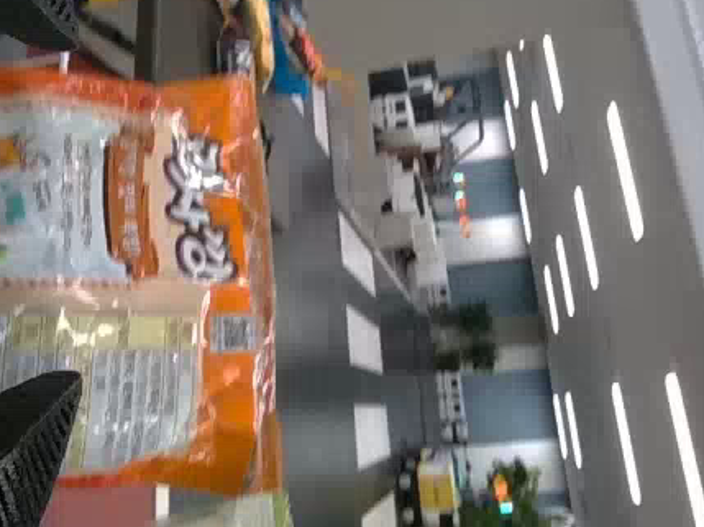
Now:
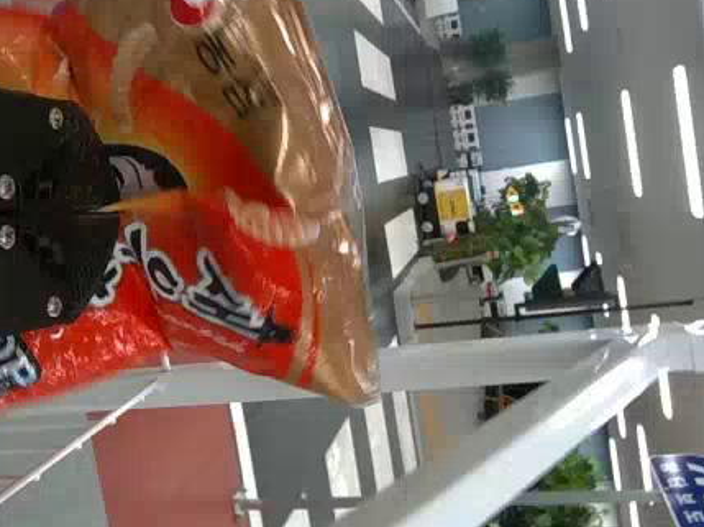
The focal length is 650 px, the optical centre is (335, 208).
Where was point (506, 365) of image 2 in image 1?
out of view
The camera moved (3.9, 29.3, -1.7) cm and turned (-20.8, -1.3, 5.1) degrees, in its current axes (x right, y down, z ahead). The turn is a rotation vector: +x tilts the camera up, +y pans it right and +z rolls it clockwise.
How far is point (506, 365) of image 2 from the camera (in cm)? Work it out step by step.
Match in image 1: out of view, so can't triangulate
Depth ≈ 27.0 cm
